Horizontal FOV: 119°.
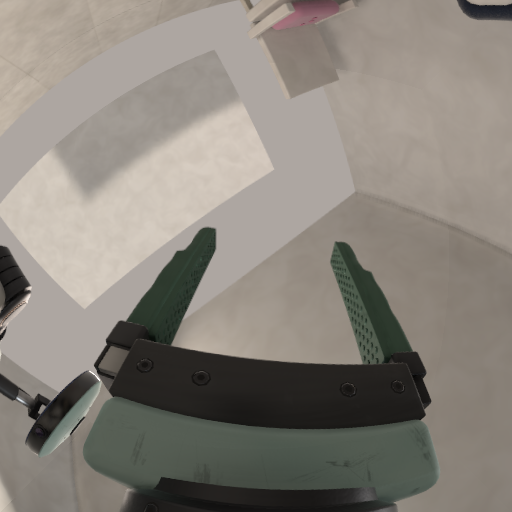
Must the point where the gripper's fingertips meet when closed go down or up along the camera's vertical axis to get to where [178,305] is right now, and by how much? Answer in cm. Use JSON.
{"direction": "down", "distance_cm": 2.8}

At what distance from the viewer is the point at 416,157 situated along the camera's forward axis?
1986 millimetres

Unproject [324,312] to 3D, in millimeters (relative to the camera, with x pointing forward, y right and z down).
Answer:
(2109, 614, 507)

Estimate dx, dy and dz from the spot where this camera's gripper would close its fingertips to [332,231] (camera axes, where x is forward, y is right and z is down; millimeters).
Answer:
(2700, 912, -289)

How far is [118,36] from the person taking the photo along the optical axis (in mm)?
1322

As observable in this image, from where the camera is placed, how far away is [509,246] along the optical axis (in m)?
1.44

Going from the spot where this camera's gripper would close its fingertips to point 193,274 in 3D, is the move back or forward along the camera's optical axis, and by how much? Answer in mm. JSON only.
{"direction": "back", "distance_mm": 49}

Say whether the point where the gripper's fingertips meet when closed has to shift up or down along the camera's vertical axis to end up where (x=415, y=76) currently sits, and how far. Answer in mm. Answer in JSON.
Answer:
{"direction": "up", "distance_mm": 1516}

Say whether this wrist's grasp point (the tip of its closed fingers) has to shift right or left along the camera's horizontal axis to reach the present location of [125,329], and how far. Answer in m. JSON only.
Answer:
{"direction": "left", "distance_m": 0.057}

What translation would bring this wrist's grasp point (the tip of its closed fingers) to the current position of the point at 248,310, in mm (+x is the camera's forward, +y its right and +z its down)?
(2359, -91, 577)

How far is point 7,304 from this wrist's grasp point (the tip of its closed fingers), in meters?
0.34

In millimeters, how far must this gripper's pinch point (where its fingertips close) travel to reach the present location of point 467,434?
1866

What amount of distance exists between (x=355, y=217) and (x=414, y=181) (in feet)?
2.90

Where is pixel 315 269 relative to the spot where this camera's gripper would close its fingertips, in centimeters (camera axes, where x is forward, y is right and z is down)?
(237.6, 61.6, 15.0)

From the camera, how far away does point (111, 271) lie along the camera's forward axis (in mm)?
4566

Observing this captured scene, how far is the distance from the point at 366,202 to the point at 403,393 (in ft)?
10.99

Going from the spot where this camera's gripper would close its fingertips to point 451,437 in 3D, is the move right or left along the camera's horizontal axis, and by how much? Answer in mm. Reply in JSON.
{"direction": "right", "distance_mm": 1219}

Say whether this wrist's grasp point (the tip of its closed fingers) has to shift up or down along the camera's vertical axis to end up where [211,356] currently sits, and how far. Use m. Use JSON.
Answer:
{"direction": "down", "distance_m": 0.034}

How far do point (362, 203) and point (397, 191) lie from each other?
1.808 ft

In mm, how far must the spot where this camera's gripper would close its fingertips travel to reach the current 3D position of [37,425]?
551
